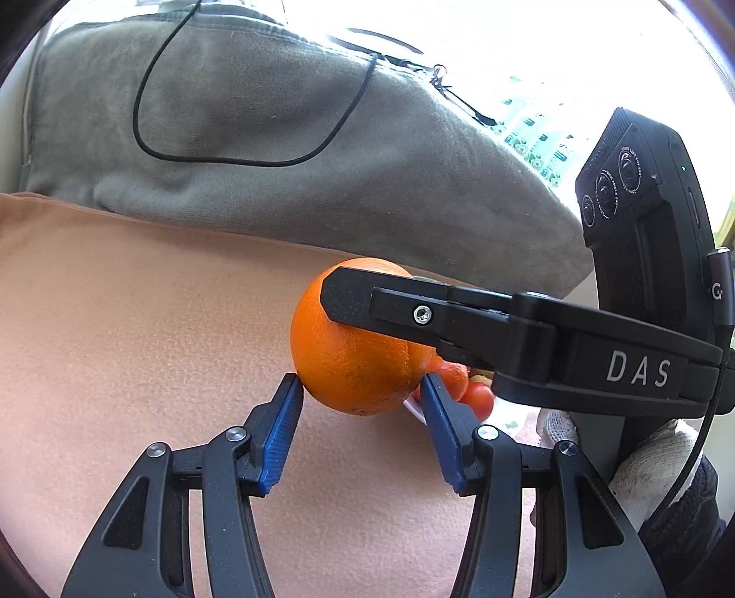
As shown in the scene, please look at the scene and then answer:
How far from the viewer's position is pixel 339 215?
23.1 centimetres

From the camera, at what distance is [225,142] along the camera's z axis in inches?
6.67

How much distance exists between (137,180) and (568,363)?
0.962 feet

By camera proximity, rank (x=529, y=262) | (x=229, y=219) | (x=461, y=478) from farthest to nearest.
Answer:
(x=529, y=262) → (x=229, y=219) → (x=461, y=478)

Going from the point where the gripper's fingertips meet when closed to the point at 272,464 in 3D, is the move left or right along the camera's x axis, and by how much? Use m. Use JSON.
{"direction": "left", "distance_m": 0.026}

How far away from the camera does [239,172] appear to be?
19.0 cm

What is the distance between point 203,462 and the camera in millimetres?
58

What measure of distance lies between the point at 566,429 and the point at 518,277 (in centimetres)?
34.4

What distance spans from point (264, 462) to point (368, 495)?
0.114 metres

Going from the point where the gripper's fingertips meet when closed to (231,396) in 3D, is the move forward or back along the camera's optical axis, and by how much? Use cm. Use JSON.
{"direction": "forward", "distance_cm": 2.3}

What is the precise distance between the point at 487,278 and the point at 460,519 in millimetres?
310

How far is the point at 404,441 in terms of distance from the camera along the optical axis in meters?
0.184

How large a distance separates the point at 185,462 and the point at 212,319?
13.6 cm

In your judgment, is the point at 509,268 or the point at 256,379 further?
the point at 509,268

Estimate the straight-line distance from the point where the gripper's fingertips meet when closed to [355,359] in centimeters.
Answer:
3.9

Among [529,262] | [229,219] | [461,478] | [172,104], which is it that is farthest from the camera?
[529,262]

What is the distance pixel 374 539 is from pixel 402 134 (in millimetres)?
285

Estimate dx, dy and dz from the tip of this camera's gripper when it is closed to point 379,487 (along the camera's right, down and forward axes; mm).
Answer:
(11, 80, 22)

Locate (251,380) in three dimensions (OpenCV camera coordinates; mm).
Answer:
(-71, 48, 167)

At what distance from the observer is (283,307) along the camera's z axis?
0.217 metres

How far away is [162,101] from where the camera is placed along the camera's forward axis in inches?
4.95

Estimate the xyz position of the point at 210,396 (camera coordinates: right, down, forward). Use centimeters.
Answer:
(-9.1, 5.5, 14.7)

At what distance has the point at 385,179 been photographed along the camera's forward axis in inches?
8.38

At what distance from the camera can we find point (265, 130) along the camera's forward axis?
0.568ft

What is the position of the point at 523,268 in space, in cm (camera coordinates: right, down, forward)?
(23.6, -5.4, 36.3)

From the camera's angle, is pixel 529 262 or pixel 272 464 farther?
pixel 529 262

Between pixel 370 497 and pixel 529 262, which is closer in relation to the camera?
pixel 370 497
